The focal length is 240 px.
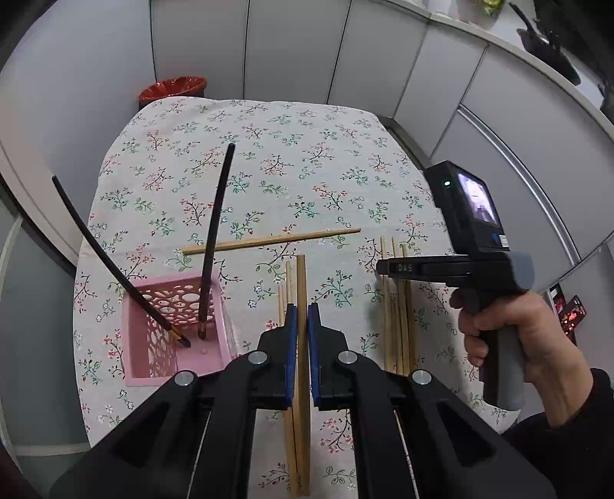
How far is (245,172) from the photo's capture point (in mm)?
345

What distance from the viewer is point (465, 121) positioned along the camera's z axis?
634mm

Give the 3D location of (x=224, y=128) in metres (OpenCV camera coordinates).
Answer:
(-0.154, -0.248, 0.403)

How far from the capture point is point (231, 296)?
0.808ft

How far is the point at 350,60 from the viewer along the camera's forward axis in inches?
30.35

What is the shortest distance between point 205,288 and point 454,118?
1.029 m

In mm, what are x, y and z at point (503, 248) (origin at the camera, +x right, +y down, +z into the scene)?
(141, -3, 121)

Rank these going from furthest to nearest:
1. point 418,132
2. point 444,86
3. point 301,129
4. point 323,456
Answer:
point 418,132
point 444,86
point 301,129
point 323,456

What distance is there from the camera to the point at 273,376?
70 mm

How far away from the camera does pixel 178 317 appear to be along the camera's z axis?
0.629 feet

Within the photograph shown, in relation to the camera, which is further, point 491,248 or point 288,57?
point 288,57

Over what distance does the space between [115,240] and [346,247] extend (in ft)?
1.045

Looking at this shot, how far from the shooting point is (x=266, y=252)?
0.281m

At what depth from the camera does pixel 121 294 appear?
21.9 cm

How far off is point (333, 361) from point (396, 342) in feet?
0.657

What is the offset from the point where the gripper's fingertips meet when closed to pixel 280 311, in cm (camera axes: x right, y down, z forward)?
(-2.3, 2.7, 11.4)

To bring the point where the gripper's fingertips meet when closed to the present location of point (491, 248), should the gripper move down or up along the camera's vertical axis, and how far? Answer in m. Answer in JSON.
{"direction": "up", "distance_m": 0.038}

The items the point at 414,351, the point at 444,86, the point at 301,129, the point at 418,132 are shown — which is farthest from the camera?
the point at 418,132

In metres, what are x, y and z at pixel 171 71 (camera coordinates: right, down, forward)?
(-0.544, -0.753, 0.644)

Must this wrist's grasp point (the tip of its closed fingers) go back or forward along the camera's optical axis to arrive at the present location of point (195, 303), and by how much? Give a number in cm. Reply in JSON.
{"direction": "forward", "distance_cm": 4.8}

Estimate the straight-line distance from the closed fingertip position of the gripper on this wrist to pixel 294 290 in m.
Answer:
0.132

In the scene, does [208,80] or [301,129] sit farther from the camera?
[208,80]

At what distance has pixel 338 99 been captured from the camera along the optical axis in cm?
95.3

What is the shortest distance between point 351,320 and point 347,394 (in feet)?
0.635

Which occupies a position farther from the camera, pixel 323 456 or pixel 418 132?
pixel 418 132

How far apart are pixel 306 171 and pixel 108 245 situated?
0.322 m

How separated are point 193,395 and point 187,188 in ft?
1.067
